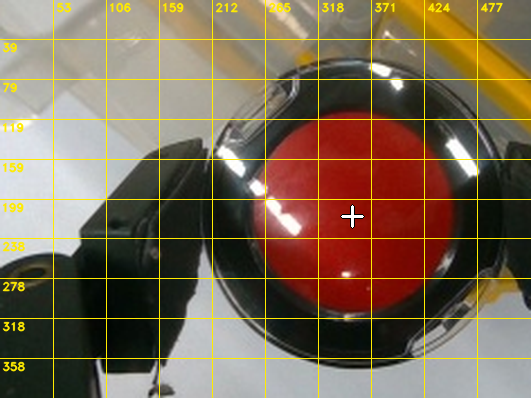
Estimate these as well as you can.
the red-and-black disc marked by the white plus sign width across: 55 mm
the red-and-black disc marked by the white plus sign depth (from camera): 87 mm
